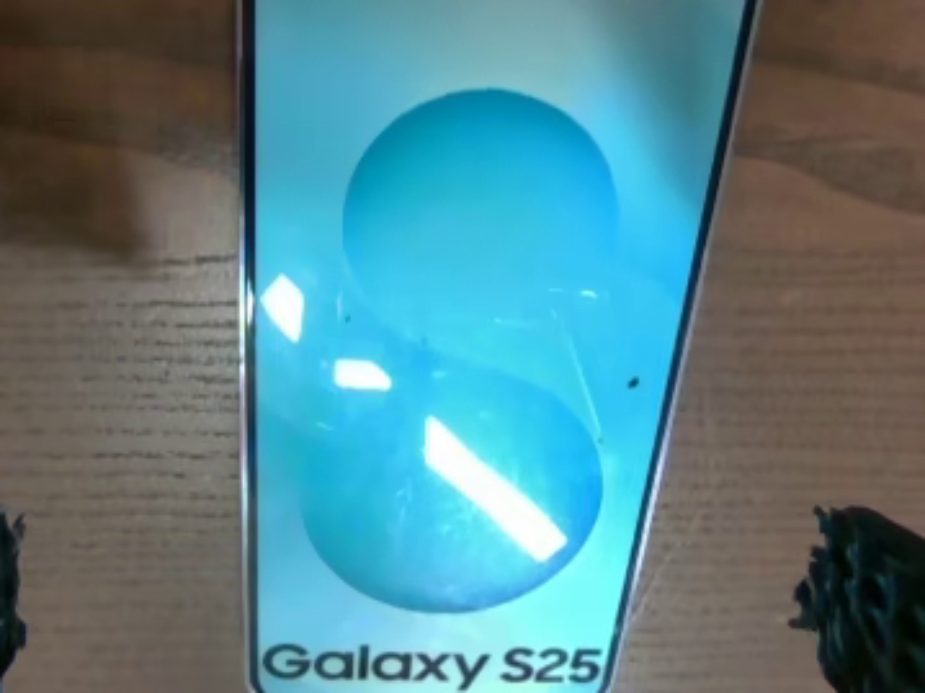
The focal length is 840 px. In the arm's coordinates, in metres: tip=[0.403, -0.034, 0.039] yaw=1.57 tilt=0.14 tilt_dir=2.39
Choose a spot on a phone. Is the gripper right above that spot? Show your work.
Phone: at (498, 27)
Going straight down, the gripper lands at: (381, 388)
Error right in the image ≈ 0.016 m
Error up in the image ≈ 0.055 m
Image right, in the arm's axes = (cos(yaw), sin(yaw)) = (cos(1.57), sin(1.57)) = (0.001, 1.000)
Image up, in the arm's axes = (-sin(yaw), cos(yaw)) = (-1.000, 0.001)
Move = error right × image right + error up × image up = 0.016 × (0.001, 1.000) + 0.055 × (-1.000, 0.001) = (-0.055, 0.016) m
New position = tip + move = (0.403, -0.034) + (-0.055, 0.016) = (0.348, -0.018) m
Length of the move = √((-0.055)² + 0.016²) = 0.057 m
Lined up (within 0.02 m)? 0.057 ≥ 0.02, so no
